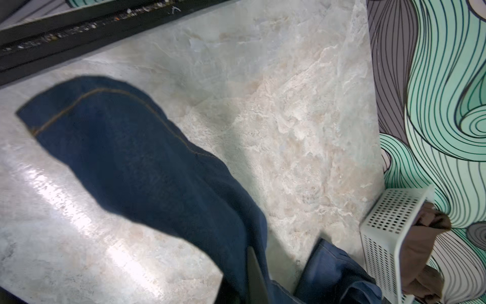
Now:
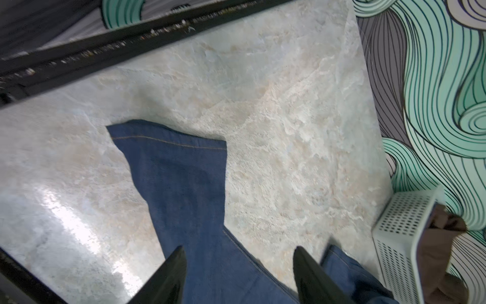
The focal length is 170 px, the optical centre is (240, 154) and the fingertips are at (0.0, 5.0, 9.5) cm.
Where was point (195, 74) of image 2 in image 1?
[178, 66]
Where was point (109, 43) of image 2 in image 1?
[77, 26]
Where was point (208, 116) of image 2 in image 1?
[193, 115]
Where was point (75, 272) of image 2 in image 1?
[48, 283]
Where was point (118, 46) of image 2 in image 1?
[88, 29]
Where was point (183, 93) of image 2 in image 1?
[164, 89]
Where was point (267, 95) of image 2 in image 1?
[261, 90]
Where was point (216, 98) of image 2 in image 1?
[202, 94]
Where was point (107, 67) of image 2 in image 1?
[72, 59]
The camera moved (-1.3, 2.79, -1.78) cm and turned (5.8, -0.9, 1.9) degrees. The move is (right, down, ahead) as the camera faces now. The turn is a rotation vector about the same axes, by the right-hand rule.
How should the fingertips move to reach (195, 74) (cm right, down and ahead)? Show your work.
Match in image 1: (178, 66)
Lens distortion: small
Corrected for the turn = (178, 66) rotated by (-5.8, 0.9, -1.9) degrees = (181, 89)
Disparity in y = 89 − 74 = 15 px
Pixels from centre = 89 − 154 = -65 px
Depth = (focal length × move down − pixels from centre × move ahead) ÷ disparity = (170 × 2.79 − (-65) × (-1.78)) ÷ 15 = (474.3 − 115.7) ÷ 15 = 358.6 ÷ 15 = 23.9 cm
Right of the camera ≈ -6.3 cm
Down from the camera ≈ -10.6 cm
From the fingertips = (right, down, depth) − fingertips = (-6.3, -10.6, 23.9) − (0.0, 5.0, 9.5) = (-6.3, -15.6, 14.4) cm
Would the fingertips close on that exact spot? no
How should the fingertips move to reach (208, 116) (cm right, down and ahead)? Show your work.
Match in image 1: (193, 115)
Lens distortion: small
Corrected for the turn = (193, 115) rotated by (-5.8, 0.9, -1.9) degrees = (196, 134)
Disparity in y = 134 − 116 = 18 px
Pixels from centre = 134 − 154 = -20 px
Depth = (focal length × move down − pixels from centre × move ahead) ÷ disparity = (170 × 2.79 − (-20) × (-1.78)) ÷ 18 = (474.3 − 35.6) ÷ 18 = 438.7 ÷ 18 = 24.4 cm
Right of the camera ≈ -4.5 cm
Down from the camera ≈ -5.1 cm
From the fingertips = (right, down, depth) − fingertips = (-4.5, -5.1, 24.4) − (0.0, 5.0, 9.5) = (-4.5, -10.1, 14.9) cm
Would the fingertips close on that exact spot? no
